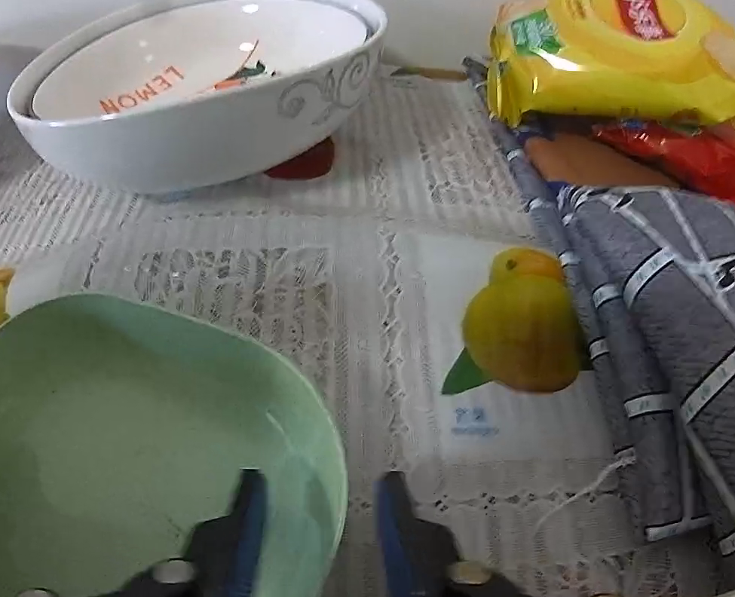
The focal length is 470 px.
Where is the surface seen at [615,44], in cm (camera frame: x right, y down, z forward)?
(13.9, -14.6, 20.4)

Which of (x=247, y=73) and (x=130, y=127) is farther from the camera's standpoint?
(x=247, y=73)

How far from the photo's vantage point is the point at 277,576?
0.365 ft

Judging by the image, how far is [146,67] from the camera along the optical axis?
0.828 feet

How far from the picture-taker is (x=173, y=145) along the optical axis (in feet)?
0.52

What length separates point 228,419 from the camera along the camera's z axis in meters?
0.14

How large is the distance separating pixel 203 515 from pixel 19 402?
0.08 metres

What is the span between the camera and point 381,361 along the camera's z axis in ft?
0.53

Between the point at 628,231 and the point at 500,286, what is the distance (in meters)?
0.06

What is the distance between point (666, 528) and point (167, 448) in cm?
16.5

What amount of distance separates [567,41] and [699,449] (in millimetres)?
213

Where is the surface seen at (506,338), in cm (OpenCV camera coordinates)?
(5.3, 1.4, 17.1)

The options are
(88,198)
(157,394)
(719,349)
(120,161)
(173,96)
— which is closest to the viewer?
(719,349)

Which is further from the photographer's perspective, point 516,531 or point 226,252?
point 226,252

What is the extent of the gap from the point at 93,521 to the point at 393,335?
0.12m

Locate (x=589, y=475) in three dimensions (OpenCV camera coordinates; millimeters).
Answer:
(80, 59, 141)

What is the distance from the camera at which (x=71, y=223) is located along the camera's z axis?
0.656 feet

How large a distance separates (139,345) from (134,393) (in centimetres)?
1.7

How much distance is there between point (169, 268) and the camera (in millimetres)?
180

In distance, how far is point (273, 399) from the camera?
0.434 ft

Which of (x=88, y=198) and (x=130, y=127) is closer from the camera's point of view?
(x=130, y=127)

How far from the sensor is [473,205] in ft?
0.72

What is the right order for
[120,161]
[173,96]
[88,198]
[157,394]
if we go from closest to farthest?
[157,394] → [120,161] → [88,198] → [173,96]
